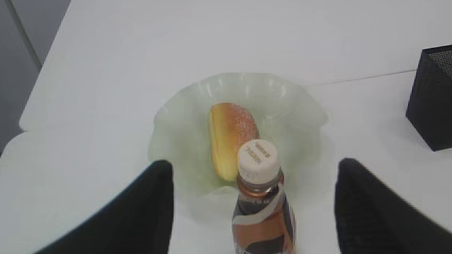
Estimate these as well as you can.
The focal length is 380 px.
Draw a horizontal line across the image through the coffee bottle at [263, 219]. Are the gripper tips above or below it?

Above

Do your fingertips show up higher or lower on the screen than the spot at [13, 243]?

Higher

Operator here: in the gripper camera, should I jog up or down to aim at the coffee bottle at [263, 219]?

Down

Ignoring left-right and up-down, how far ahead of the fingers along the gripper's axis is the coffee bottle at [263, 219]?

146 mm

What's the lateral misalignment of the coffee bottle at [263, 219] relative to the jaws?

10 mm to the right

